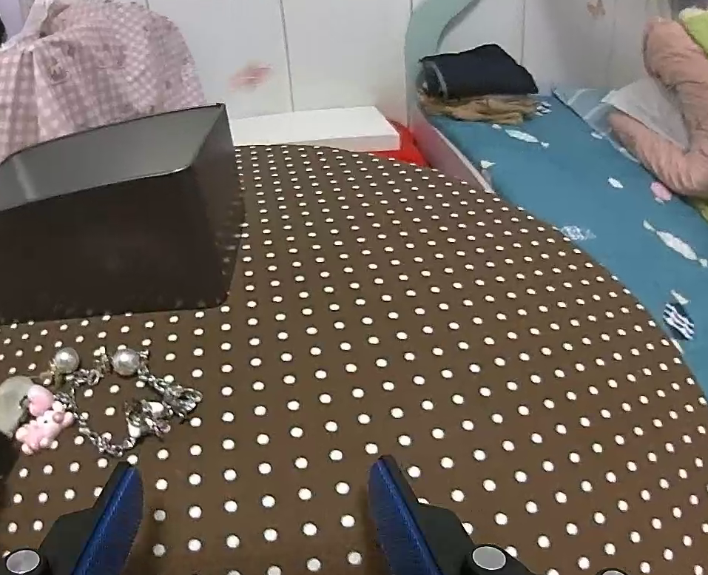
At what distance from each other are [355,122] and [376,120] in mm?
68

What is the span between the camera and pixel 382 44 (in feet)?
4.448

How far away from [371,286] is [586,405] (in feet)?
0.359

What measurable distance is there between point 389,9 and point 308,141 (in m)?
0.567

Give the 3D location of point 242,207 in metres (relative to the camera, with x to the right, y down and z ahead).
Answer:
(-0.063, -0.047, 0.258)

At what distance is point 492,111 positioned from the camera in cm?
121.6

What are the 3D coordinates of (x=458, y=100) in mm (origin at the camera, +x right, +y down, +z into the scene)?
(320, -540, 1228)

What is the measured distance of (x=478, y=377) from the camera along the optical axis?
6.78 inches

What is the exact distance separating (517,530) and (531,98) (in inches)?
55.11

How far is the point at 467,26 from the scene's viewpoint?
1.323m

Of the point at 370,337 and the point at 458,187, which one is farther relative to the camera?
the point at 458,187

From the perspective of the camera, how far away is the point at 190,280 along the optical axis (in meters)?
0.192

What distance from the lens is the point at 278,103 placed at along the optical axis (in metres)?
1.429

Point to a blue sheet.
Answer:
(703, 281)

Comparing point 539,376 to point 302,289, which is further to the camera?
point 302,289

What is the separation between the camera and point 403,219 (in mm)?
261

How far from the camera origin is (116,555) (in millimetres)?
77

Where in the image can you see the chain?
(149, 416)

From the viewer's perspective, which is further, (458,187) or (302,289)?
(458,187)
